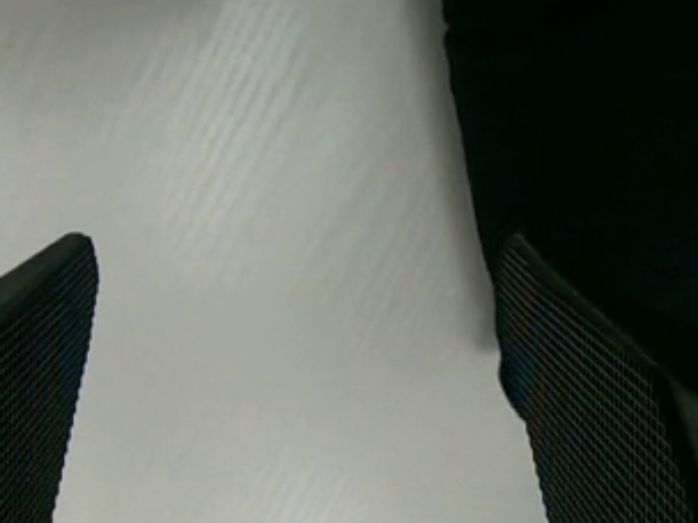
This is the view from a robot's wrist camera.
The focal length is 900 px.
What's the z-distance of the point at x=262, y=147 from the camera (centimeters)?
21.0 cm
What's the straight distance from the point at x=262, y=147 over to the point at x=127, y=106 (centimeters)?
3.4 cm
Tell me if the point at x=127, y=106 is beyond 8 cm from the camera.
yes
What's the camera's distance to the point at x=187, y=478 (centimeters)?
25.4 cm
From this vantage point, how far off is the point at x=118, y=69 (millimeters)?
187 mm
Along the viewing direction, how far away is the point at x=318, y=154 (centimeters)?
21.8 cm
